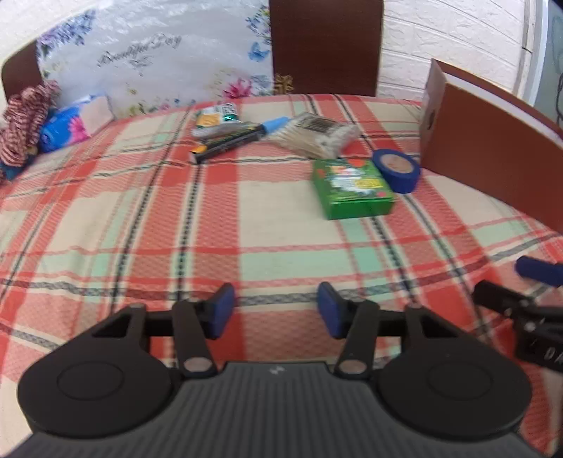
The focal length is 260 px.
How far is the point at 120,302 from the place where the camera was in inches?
6.00

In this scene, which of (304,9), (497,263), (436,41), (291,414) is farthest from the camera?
(436,41)

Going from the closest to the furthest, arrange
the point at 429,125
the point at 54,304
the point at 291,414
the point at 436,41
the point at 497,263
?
the point at 291,414 < the point at 54,304 < the point at 497,263 < the point at 429,125 < the point at 436,41

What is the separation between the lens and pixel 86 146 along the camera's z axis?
0.335 m

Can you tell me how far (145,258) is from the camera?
0.180 metres

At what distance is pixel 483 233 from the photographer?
191 millimetres

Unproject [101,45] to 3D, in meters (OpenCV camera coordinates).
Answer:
(-0.318, -0.335, 0.316)

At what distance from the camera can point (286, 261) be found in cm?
17.9

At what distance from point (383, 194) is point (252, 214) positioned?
0.109 meters

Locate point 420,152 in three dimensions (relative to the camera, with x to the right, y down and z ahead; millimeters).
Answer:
(178, -91, 275)

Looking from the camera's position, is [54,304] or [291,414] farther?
[54,304]

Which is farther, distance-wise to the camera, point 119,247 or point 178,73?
point 178,73

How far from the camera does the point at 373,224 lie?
8.05 inches

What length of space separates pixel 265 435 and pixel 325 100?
440mm

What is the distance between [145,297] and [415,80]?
0.610m

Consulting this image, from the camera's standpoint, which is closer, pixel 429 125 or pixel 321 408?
pixel 321 408

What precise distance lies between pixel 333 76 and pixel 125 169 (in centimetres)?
38.8

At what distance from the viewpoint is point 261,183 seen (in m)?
0.243

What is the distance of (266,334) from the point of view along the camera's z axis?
0.141 metres

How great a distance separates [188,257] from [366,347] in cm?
14.6

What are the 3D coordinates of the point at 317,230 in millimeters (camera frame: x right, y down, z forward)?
(33, 3, 200)

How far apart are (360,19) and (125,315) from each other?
525mm

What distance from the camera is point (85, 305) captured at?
14.8cm
